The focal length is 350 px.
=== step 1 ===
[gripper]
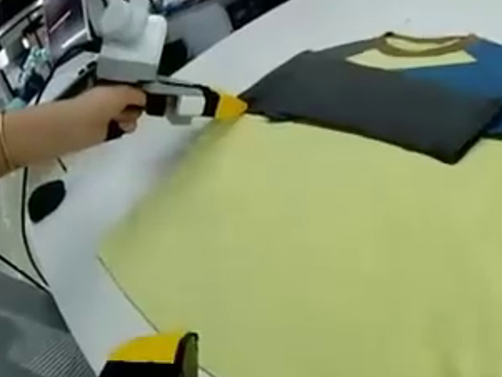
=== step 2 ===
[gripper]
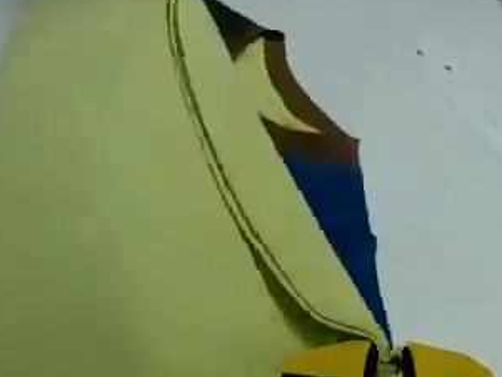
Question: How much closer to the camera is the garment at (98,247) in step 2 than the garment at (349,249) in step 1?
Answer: 65 millimetres

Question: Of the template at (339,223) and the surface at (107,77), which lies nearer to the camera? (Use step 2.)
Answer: The template at (339,223)

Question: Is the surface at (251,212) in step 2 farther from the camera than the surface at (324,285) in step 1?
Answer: Nope

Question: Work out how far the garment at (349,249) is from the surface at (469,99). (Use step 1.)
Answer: Approximately 177 millimetres

